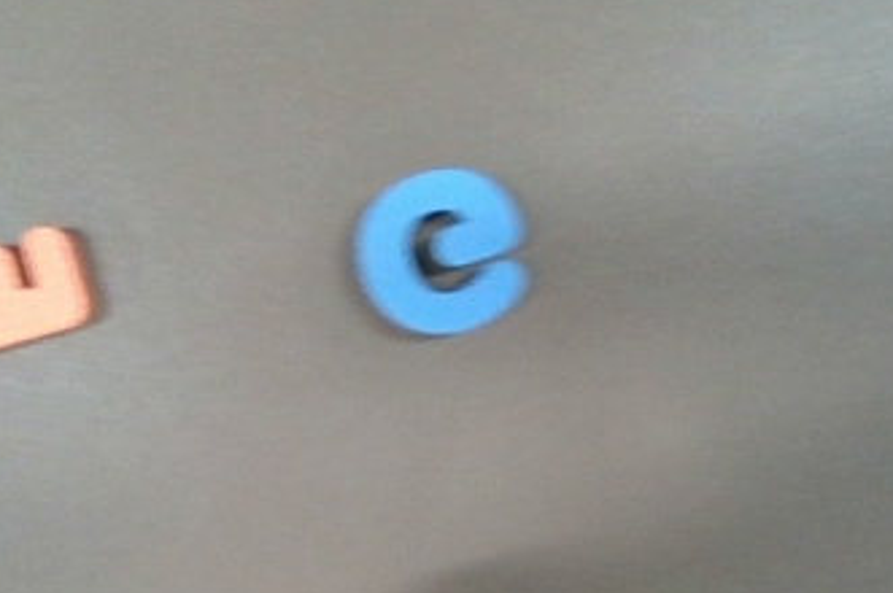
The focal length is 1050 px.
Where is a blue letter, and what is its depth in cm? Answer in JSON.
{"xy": [481, 233], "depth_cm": 20.4}
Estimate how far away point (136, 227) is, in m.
0.210
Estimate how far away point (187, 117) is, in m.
0.207
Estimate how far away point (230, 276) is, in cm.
21.2
